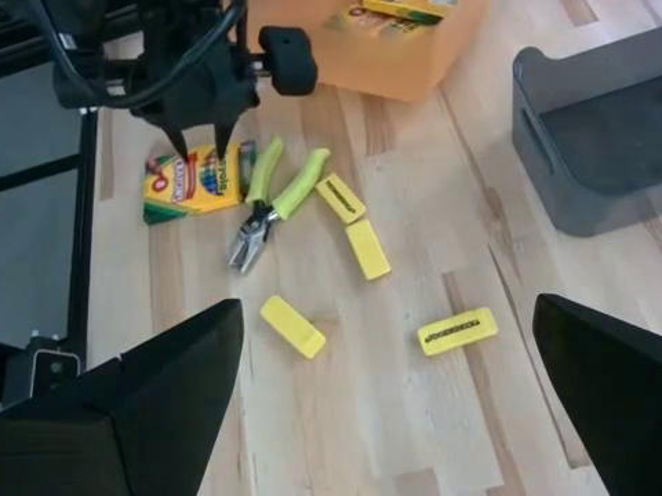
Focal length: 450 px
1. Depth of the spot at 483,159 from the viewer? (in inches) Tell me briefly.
The spot at 483,159 lies at roughly 15.3 in from the camera.
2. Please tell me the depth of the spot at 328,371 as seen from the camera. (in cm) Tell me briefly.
From where the picture was taken, the spot at 328,371 is about 35.0 cm away.
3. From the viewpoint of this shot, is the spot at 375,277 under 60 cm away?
Yes.
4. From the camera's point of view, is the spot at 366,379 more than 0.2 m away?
Yes.
